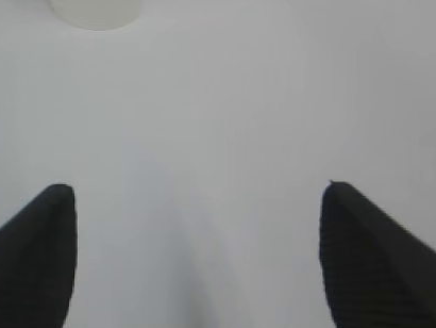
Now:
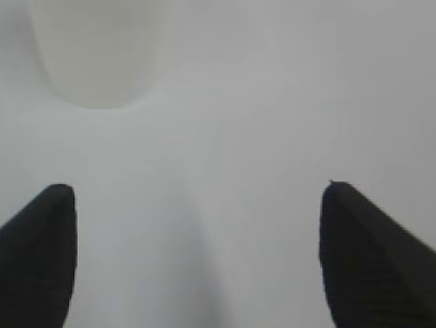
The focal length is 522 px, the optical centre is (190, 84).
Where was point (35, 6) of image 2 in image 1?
out of view
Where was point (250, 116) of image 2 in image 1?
[221, 39]
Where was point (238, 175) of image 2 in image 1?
[209, 82]
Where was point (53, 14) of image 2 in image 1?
out of view
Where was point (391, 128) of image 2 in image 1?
[338, 50]
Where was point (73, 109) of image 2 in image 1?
[73, 29]
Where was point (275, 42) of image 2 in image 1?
out of view
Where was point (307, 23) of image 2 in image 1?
out of view
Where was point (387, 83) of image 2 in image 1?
[339, 16]
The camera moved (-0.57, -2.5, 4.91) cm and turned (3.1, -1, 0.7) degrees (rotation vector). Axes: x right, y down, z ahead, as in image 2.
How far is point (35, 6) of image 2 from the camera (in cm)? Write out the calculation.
In image 1: out of view, so can't triangulate
Depth by eye ≈ 20.8 cm
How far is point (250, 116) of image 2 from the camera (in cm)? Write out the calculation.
In image 1: (221, 39)
Lens distortion: small
Corrected for the turn = (221, 39) rotated by (-3.1, 1, -0.7) degrees = (230, 67)
Disparity in y = 67 - 116 = -49 px
Pixels from centre = 67 - 84 = -17 px
Depth = (focal length * move down - pixels from centre * move ahead) / disparity = (522 * (-2.5) - (-17) * 4.91) / (-49) = (-1305 - (-83.47)) / (-49) = -1221.53 / (-49) = 24.9 cm
